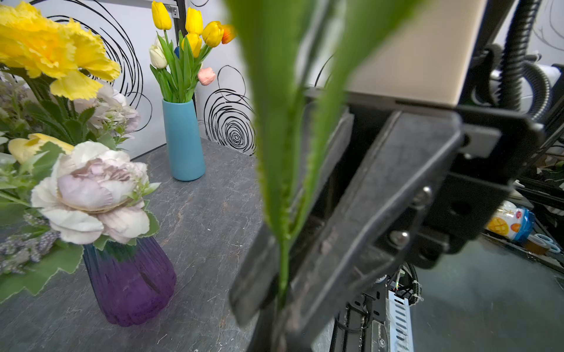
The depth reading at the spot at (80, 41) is 6 inches.
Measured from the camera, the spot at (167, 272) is 13 inches away.
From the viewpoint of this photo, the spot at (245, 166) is 27 inches away.
